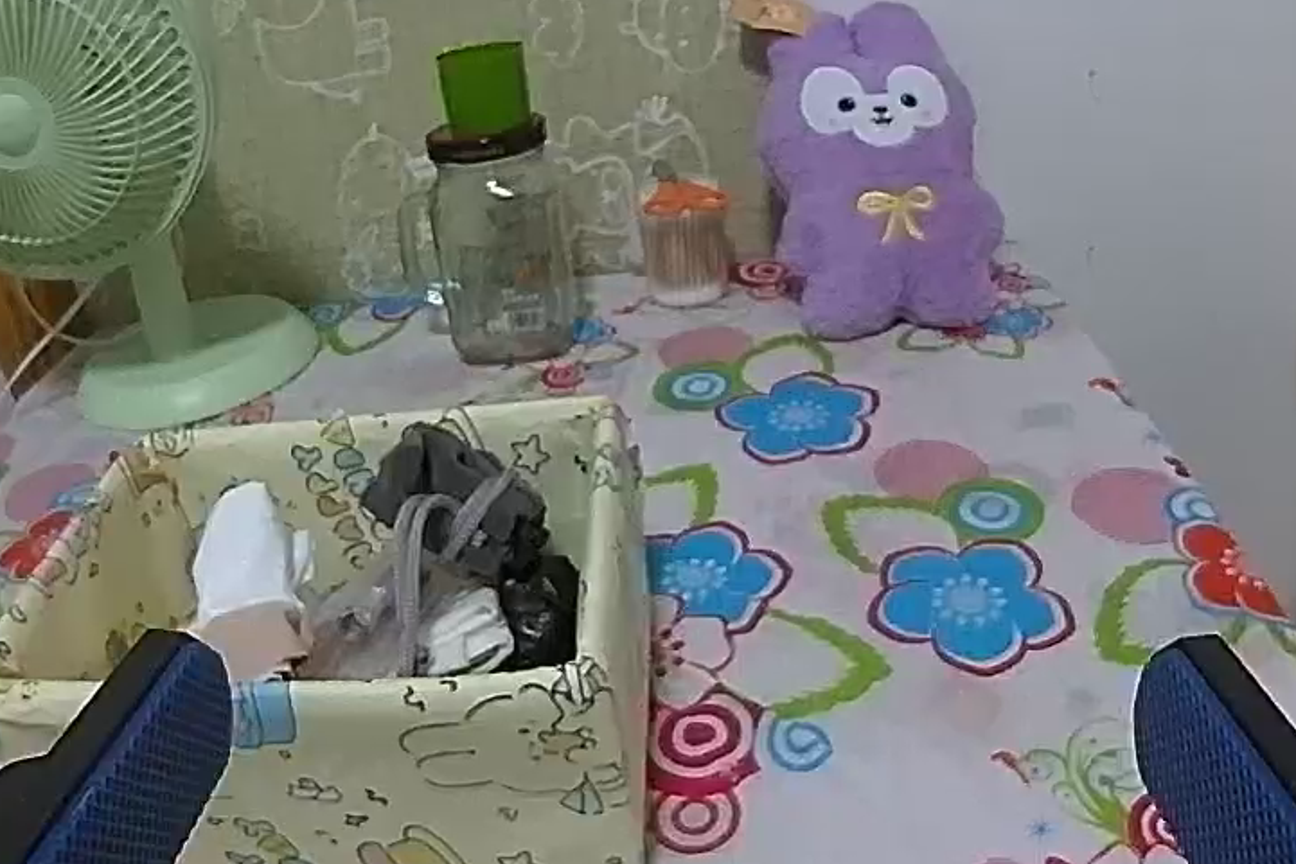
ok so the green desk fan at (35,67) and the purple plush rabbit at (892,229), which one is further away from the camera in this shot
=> The purple plush rabbit.
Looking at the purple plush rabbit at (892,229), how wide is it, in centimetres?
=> 11.8 cm.
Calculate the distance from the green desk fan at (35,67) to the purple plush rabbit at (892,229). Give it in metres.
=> 0.485 m.
